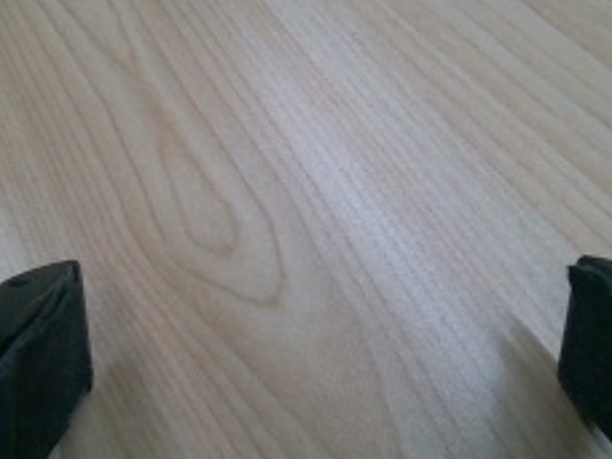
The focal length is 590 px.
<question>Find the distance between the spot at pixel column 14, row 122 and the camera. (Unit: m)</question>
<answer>0.125</answer>
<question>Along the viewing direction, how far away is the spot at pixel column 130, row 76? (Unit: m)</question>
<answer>0.134</answer>
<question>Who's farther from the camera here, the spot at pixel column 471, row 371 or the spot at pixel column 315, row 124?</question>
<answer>spot at pixel column 315, row 124</answer>
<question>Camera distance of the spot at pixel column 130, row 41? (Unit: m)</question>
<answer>0.140</answer>
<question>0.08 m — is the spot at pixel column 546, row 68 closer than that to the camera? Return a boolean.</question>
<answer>false</answer>
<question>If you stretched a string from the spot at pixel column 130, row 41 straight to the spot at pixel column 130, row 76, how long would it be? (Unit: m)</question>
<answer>0.012</answer>
